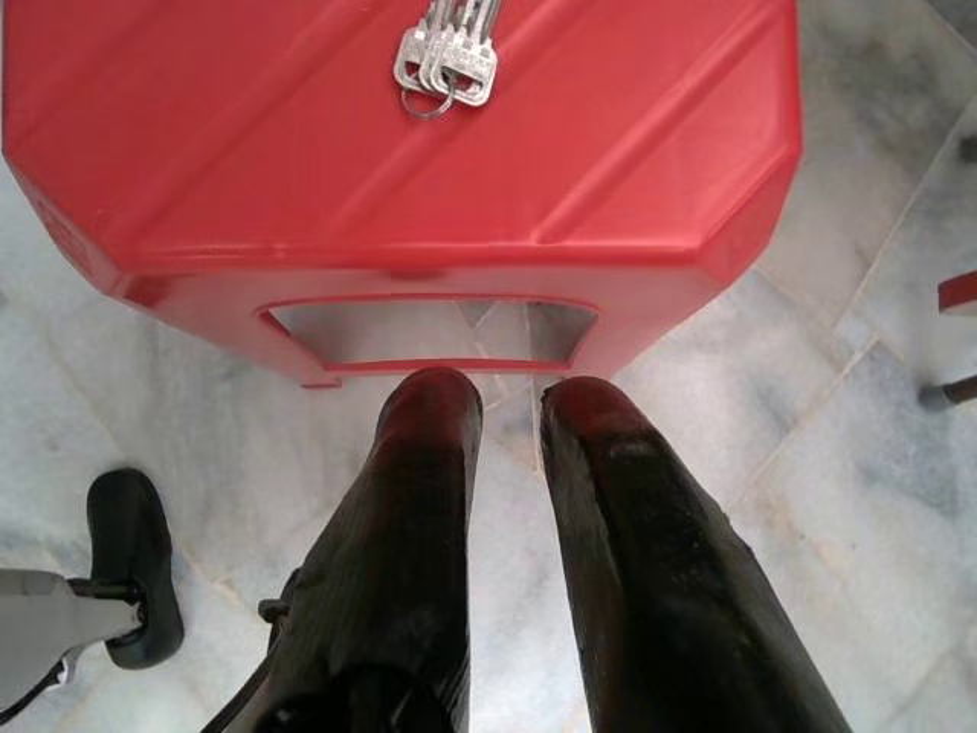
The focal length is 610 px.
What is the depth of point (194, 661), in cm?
61.6
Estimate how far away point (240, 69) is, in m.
0.196
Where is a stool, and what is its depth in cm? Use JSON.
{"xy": [274, 170], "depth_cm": 19.6}
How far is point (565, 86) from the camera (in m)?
0.198
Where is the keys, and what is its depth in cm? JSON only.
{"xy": [446, 63], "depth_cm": 19.3}
